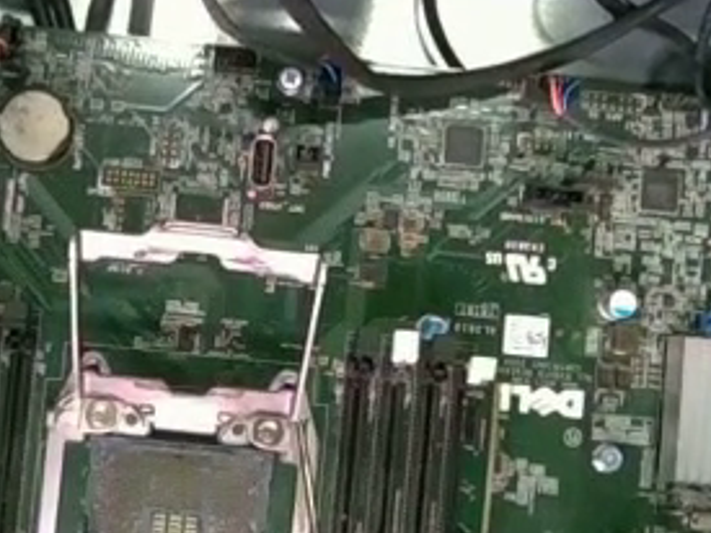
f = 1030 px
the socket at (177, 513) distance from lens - 27.9cm
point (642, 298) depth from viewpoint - 30.6cm
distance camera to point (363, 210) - 29.8cm
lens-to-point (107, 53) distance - 29.2cm
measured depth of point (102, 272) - 28.5cm
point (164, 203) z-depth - 29.0cm
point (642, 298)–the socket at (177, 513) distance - 14.7cm
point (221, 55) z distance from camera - 29.6cm
